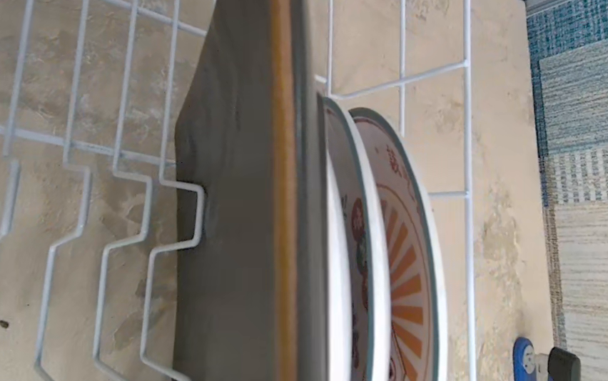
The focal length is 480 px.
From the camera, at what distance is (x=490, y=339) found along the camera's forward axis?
1.706 feet

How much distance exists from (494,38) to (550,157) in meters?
0.20

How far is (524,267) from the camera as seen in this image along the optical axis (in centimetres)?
57.9

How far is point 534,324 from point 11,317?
1.811 feet

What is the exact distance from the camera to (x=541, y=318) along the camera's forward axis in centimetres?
59.6

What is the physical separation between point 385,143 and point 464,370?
0.37 m

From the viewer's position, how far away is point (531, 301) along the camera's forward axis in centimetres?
58.4

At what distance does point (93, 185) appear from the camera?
10.81 inches

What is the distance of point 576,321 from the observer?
25.49 inches

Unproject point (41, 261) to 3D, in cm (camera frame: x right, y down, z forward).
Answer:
(-13.9, 3.5, 25.5)

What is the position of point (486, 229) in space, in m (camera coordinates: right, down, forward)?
(0.202, 0.040, 0.532)

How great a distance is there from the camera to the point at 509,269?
55.8 cm

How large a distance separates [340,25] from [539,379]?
1.371ft

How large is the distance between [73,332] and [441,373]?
0.20 m

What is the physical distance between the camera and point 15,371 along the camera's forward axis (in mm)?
244

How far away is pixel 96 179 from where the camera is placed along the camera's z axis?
0.28 m

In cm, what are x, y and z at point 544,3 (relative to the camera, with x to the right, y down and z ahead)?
(34.3, -25.0, 67.5)
